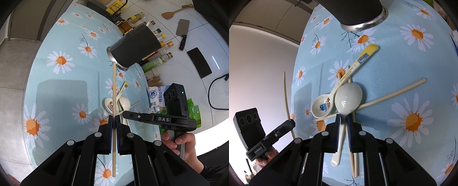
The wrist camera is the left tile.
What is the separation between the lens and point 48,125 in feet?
0.315

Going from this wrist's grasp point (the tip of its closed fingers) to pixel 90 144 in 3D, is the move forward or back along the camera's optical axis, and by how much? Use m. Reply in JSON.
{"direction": "back", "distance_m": 0.067}

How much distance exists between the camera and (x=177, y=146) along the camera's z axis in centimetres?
14.6

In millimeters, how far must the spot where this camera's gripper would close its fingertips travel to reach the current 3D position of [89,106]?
61

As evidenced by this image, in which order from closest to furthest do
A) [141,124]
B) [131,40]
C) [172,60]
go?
[131,40], [141,124], [172,60]

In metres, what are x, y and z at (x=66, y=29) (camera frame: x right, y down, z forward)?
(-0.144, -0.197, 0.177)

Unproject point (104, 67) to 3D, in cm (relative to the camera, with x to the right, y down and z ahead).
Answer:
(-2.9, -8.1, 24.2)

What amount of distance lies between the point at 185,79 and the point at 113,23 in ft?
2.112

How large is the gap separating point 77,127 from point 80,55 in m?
0.163

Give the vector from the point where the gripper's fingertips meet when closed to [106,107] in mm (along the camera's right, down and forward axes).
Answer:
(-19, -10, 58)

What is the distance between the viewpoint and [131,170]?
0.169 metres

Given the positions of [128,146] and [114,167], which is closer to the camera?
[128,146]

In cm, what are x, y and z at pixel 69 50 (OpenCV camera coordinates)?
(-10.8, -10.8, 16.8)

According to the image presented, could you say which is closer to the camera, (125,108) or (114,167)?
(114,167)

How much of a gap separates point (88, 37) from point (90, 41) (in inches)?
0.78

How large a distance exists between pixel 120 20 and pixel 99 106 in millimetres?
875

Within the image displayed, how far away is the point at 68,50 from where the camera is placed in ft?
0.542

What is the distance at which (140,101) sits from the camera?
328 millimetres

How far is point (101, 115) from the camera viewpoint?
6.94 inches

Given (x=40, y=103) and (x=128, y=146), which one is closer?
(x=128, y=146)

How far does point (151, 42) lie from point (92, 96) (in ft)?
0.729

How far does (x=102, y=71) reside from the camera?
229mm

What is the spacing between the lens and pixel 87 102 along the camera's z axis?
164 millimetres

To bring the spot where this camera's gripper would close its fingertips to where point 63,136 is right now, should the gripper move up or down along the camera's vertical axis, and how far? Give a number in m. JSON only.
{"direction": "down", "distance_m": 0.027}

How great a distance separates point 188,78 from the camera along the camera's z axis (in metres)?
0.345

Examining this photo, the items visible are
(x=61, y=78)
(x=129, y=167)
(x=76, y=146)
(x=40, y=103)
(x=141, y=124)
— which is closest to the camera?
(x=76, y=146)

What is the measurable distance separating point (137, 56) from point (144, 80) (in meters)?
0.210
